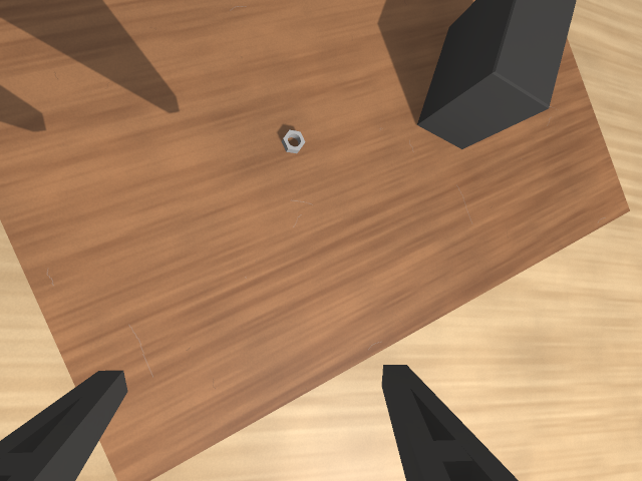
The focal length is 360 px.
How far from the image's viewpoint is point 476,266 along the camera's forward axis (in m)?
0.207

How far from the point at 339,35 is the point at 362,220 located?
101 millimetres

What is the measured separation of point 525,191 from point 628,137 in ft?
0.352

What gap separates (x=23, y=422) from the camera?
13.9 centimetres

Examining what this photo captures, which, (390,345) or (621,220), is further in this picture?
(621,220)

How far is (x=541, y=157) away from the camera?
0.749ft

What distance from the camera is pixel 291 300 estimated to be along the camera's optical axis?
0.174m

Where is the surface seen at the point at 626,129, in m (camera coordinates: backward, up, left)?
(-0.255, 0.079, -0.219)

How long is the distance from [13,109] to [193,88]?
0.071 meters

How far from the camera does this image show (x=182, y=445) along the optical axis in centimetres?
15.5

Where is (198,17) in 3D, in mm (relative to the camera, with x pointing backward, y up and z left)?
(-171, 107, 59)

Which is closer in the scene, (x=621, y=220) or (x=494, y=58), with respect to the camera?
(x=494, y=58)

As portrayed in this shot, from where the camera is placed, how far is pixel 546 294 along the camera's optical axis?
22.2 cm

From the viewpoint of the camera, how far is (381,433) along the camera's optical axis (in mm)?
183

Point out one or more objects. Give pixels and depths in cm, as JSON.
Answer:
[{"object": "nut", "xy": [297, 137], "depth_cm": 17.8}, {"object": "box", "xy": [496, 68], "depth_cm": 14.8}]

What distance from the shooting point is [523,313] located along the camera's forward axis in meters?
0.216

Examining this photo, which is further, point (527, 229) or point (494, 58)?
point (527, 229)

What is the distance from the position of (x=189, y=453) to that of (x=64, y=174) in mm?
130
